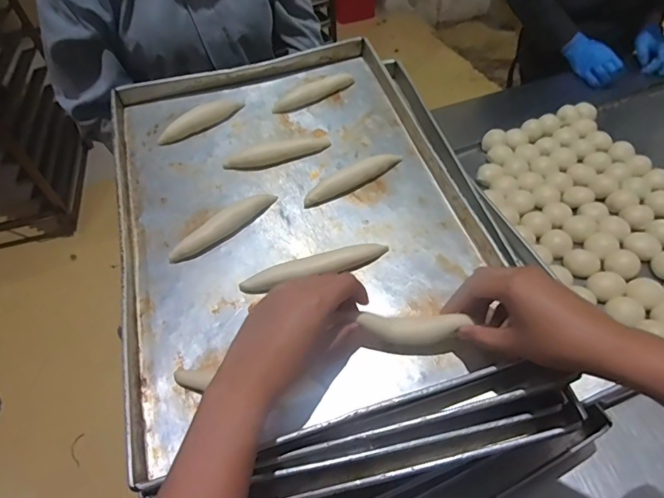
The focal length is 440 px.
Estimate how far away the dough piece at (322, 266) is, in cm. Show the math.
Edges: (239, 286), (388, 248)
Physical size ~ 16.5 cm
Size in pixels = sqrt((388 - 239)**2 + (286 - 248)**2) = 154 px
Depth = focal length * physical size / size in pixels = 440 * 16.5 / 154 = 47.1 cm
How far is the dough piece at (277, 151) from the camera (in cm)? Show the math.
Edges: (223, 166), (329, 139)
Physical size ~ 14.0 cm
Size in pixels = sqrt((329 - 223)**2 + (166 - 139)**2) = 109 px
Depth = focal length * physical size / size in pixels = 440 * 14.0 / 109 = 56.5 cm
